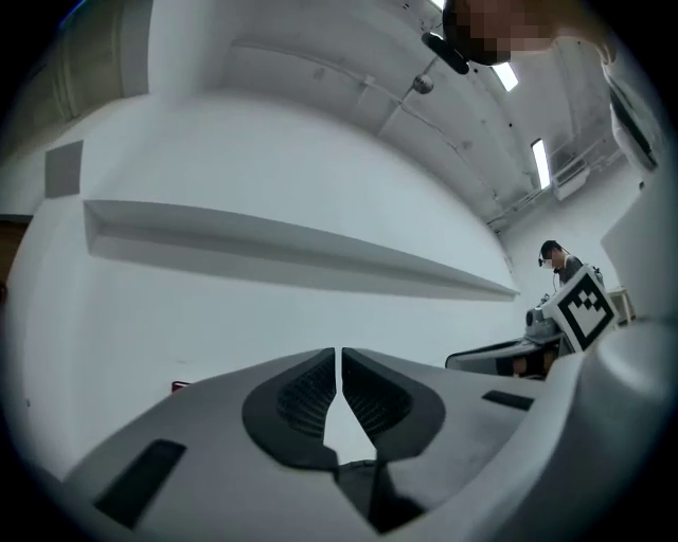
(1) So how far away from us is the long ledge at (297, 249) in this picture in metres? Tell me briefly.
Solution: Roughly 0.62 m.
(2) does the camera sit more than 1 m from the white wall at (265, 159)
Reply YES or NO.
Solution: NO
(3) The surface at (466, 142) — depth in metres? Tell me briefly.
Solution: Estimated at 1.43 m.
